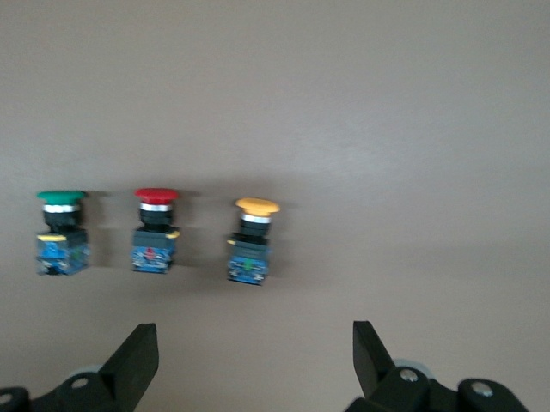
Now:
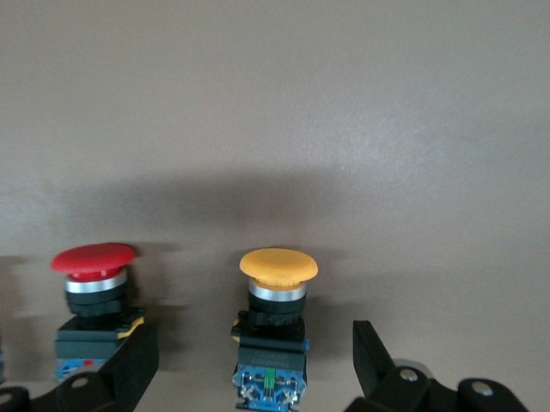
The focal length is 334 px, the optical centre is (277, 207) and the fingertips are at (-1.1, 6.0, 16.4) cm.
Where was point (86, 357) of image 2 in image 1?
[148, 246]
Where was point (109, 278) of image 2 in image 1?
[165, 205]
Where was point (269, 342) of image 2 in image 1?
[249, 244]
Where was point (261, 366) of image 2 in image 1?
[244, 257]
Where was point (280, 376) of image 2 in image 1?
[254, 264]
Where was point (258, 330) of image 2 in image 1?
[244, 237]
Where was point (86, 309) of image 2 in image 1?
[151, 220]
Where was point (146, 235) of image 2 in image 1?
[183, 187]
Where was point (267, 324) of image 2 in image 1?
[249, 234]
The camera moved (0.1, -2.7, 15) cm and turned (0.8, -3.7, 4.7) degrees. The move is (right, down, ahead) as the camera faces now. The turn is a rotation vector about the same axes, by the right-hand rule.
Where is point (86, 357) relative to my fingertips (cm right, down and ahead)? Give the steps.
Match in image 1: (148, 246)
Lens distortion: small
With the camera's turn undone = (148, 246) rotated by (-0.8, 3.7, -4.7) degrees = (176, 259)
Shift in y = 259 - 357 = -98 px
Pixels from centre = 259 - 207 = 52 px
Depth = (focal length · move down - pixels from centre · move ahead) / shift = (334 · (-2.7) - 52 · 15) / (-98) = (-901.8 - 780) / (-98) = -1681.8 / (-98) = 17.2 cm
Right of the camera ≈ -10.0 cm
Down from the camera ≈ 7.8 cm
Offset = (right, down, depth) - fingertips = (-10.0, 7.8, 17.2) - (-1.1, 6.0, 16.4) = (-8.9, 1.8, 0.8) cm
Between the fingers? no
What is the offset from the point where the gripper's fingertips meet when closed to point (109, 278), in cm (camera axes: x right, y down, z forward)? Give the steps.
Match in image 1: (165, 205)
Lens distortion: small
With the camera's turn undone = (165, 205) rotated by (-0.8, 3.7, -4.7) degrees = (189, 218)
Shift in x = 189 - 109 = 80 px
Pixels from centre = 189 - 277 = -88 px
Depth = (focal length · move right - pixels from centre · move ahead) / shift = (334 · 0.1 - (-88) · 15) / 80 = (33.4 - (-1320)) / 80 = 1353.4 / 80 = 16.9 cm
Right of the camera = (x - centre x) · depth / focal length = (109 - 277) · 16.9 / 334 = -8.5 cm
Down from the camera = (y - centre y) · depth / focal length = (278 - 207) · 16.9 / 334 = 3.6 cm
Offset = (right, down, depth) - fingertips = (-8.5, 3.6, 16.9) - (-1.1, 6.0, 16.4) = (-7.4, -2.4, 0.5) cm
Between the fingers? no
